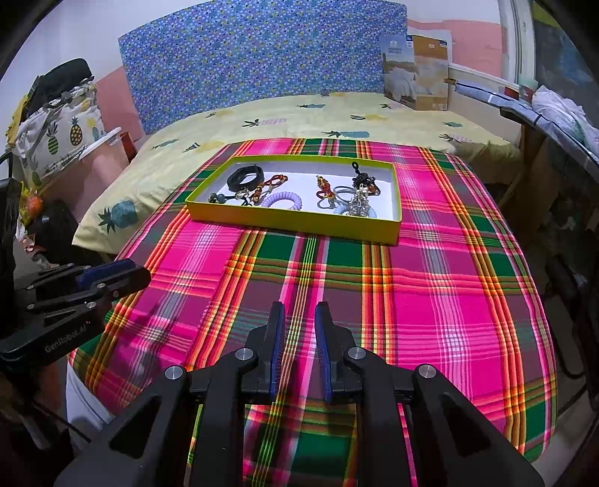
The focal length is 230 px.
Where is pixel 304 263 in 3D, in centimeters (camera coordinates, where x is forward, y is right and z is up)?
(23.9, 0.6, -1.2)

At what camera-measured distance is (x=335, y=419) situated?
5.13 inches

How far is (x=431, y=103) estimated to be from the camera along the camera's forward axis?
3.450ft

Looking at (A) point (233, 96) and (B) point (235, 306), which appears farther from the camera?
(A) point (233, 96)

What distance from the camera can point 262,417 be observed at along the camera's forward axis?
0.443 ft

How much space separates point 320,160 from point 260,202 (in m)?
0.123

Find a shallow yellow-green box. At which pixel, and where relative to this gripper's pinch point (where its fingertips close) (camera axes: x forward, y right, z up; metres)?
[292,222], offset (0.131, -0.007, 0.070)

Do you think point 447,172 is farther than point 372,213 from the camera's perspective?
Yes

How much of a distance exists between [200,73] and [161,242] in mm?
1390

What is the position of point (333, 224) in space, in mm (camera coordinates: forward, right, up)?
(245, 38, 29)

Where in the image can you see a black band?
(244,177)

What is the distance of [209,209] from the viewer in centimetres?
28.3

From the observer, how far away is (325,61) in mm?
1128

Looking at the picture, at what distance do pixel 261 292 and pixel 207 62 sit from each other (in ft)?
4.999

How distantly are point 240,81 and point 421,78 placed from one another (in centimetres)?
111.9

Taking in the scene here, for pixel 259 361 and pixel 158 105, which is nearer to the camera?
pixel 259 361

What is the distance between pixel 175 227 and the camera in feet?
0.996

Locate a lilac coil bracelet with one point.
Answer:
(281, 196)

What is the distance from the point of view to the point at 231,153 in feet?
1.567

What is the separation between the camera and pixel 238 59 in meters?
1.019
